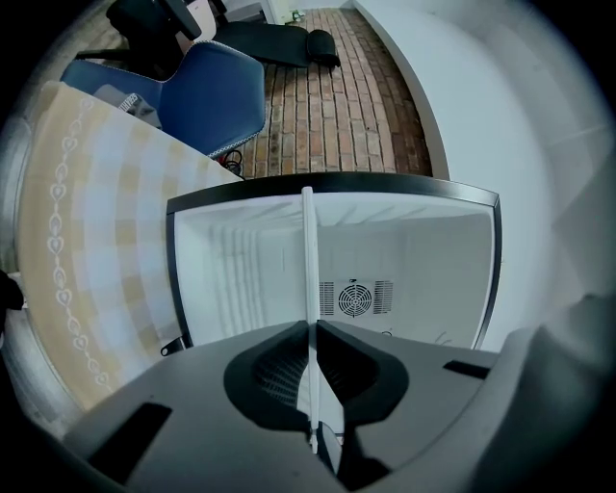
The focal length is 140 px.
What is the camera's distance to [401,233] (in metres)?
0.319

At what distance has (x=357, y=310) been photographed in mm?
342

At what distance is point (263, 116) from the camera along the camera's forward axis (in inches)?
13.41

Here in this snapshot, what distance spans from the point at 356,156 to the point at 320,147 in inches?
6.14

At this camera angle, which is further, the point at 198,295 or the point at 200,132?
the point at 200,132

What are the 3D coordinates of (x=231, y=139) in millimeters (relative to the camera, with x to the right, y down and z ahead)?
(-226, -313, 334)

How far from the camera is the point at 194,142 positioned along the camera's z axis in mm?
290

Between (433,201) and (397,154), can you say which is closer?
(433,201)

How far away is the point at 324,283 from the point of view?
13.84 inches

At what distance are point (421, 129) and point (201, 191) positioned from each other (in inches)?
35.25

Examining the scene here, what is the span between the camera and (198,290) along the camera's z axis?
0.175 metres

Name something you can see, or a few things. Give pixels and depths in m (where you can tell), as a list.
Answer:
- checked cloth (78, 222)
- round fan grille (355, 298): 0.340 m
- shelf (308, 280)

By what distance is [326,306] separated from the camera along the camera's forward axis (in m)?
0.352

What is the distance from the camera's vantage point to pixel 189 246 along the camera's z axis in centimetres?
16.7

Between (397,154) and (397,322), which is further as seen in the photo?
(397,154)

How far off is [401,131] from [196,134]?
31.60 inches

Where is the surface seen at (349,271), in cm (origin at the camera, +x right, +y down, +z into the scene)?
(9.7, 5.8, 34.2)

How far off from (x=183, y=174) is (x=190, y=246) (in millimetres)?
143
